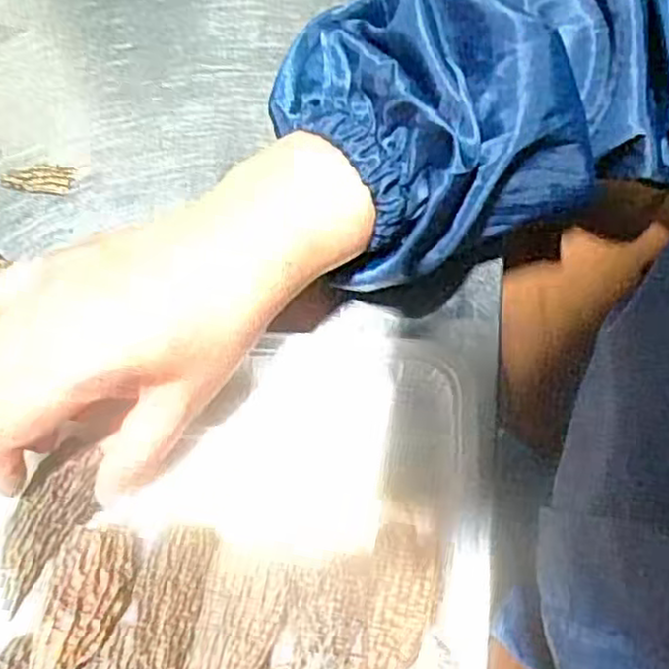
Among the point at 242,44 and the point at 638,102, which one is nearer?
the point at 638,102

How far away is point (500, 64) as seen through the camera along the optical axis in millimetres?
269

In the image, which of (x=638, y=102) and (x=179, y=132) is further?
(x=179, y=132)

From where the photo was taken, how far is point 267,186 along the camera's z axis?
292mm

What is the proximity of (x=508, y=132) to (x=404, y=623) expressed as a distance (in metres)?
0.192

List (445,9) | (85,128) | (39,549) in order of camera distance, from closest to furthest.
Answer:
(445,9)
(39,549)
(85,128)

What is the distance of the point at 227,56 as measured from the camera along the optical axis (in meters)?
0.424

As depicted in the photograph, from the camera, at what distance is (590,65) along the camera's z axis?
0.287 meters

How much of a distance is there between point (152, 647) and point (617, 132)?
0.273 m

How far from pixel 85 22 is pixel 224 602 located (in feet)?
1.114

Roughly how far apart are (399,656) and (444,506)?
72mm

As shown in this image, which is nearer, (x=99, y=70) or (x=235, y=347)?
(x=235, y=347)

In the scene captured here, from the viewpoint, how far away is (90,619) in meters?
0.286

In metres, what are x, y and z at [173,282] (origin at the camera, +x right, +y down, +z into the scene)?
(-0.063, -0.020, 0.286)

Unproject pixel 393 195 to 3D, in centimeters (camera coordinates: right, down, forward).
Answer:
(2.3, -5.5, 28.9)

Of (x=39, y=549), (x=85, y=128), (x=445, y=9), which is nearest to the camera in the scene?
(x=445, y=9)

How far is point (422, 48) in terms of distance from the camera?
276mm

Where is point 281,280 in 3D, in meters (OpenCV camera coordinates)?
(-0.021, -0.021, 0.287)

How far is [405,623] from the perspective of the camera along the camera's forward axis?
0.282 m

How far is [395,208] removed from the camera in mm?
292

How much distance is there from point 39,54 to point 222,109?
0.368 ft

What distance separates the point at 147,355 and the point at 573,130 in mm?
184

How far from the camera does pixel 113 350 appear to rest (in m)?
0.274
